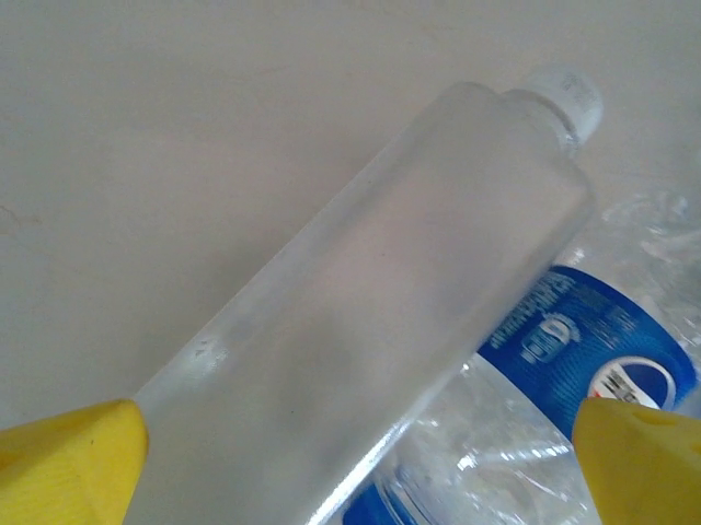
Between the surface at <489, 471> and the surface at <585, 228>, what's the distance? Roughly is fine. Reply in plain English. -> That's roughly 4 in.
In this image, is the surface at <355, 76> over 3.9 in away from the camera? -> yes
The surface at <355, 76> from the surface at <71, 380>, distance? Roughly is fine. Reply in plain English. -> 6 in
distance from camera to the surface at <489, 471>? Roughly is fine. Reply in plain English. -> I'd say 5 in.
